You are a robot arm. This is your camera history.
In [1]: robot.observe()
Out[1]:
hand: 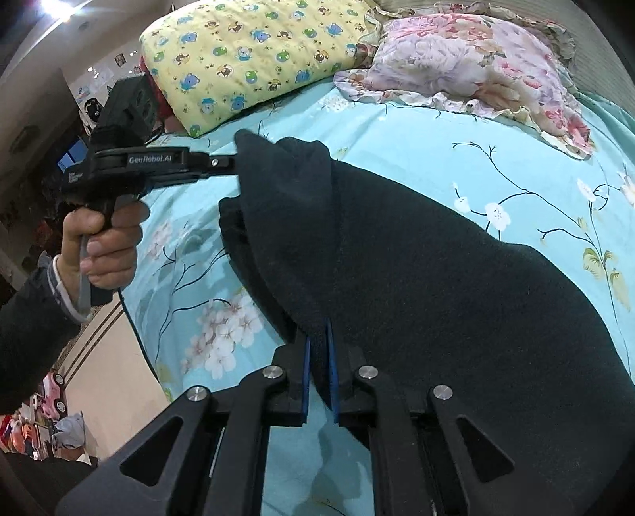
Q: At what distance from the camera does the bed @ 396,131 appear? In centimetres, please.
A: 27.4
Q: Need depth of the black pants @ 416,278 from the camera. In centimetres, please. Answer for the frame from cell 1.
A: 13.8
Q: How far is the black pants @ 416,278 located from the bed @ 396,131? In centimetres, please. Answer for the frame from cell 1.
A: 23.0
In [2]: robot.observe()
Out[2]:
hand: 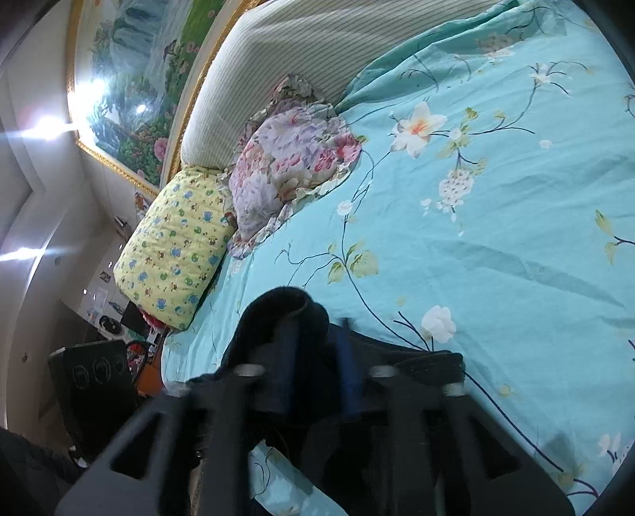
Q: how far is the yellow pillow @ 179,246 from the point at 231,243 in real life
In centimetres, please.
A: 17.8
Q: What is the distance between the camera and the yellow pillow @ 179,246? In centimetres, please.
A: 67.7
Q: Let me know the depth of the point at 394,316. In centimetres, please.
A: 19.7
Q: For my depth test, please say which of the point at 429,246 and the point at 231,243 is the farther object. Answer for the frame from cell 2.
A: point at 231,243
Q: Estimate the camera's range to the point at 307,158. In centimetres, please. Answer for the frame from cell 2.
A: 45.5
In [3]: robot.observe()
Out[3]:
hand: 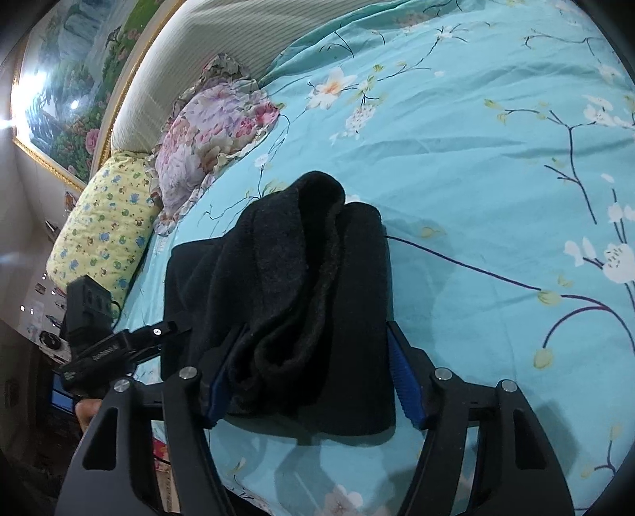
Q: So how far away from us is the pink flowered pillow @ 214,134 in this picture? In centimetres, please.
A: 44.4
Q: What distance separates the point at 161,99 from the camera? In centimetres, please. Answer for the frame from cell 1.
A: 30.2
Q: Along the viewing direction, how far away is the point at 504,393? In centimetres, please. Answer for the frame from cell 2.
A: 9.0
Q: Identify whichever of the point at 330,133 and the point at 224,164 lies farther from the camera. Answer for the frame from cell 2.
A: point at 224,164
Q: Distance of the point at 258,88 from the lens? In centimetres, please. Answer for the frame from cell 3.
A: 45.0
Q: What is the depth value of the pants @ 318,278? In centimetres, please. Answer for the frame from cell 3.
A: 10.9
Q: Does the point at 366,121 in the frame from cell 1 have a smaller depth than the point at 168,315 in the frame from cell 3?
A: no
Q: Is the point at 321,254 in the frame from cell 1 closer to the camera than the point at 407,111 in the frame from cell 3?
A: yes
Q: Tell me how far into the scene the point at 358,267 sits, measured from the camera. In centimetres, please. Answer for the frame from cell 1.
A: 15.3
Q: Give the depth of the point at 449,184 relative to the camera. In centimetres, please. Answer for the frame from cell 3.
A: 12.4
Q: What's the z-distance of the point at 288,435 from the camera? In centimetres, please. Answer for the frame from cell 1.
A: 12.0
